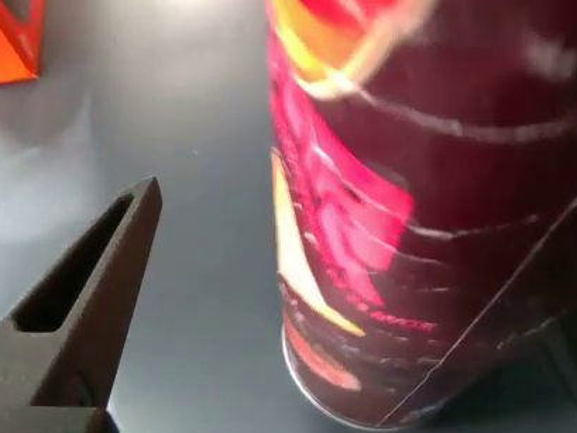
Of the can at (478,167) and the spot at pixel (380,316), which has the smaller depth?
The can at (478,167).
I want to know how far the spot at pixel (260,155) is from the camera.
8.9 inches.
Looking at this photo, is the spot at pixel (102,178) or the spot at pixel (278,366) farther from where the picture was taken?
The spot at pixel (102,178).
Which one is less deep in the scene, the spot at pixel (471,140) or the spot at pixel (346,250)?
The spot at pixel (471,140).
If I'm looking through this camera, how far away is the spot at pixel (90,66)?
10.2 inches.
